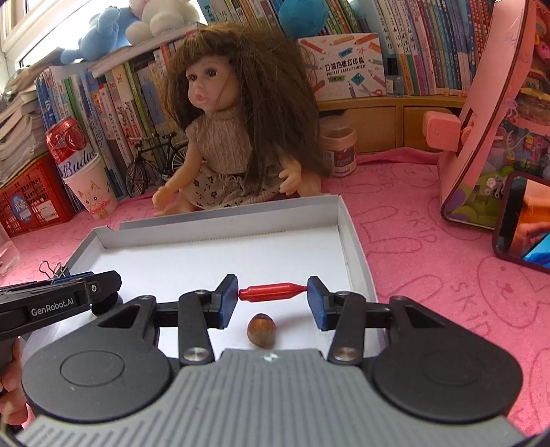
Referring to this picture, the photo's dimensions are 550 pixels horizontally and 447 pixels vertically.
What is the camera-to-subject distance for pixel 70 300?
4.55 inches

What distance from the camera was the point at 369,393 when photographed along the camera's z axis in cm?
4.1

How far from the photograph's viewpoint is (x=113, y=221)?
14.02 inches

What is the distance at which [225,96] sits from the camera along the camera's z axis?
0.246 metres

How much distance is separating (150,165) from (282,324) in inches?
13.72

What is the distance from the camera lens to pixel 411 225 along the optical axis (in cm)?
22.7

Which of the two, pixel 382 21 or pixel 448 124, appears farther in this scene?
pixel 382 21

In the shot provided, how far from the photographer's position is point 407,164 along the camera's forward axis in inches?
12.78

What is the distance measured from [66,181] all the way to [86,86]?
17.0 centimetres

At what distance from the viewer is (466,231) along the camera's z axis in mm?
200

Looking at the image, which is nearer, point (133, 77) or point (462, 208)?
point (462, 208)

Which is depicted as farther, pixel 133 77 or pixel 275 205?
pixel 133 77

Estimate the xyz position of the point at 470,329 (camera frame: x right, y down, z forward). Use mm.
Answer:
(139, 77, 127)

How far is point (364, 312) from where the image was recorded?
0.079m

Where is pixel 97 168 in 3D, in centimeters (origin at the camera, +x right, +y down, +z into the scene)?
(-28.1, -8.3, 33.9)

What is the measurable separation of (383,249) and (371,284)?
0.254 feet

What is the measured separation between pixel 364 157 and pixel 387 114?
75mm

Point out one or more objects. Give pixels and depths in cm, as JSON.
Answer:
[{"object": "brown hazelnut", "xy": [261, 328], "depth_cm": 15.4}, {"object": "small red plastic peg", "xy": [272, 292], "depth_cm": 14.1}]
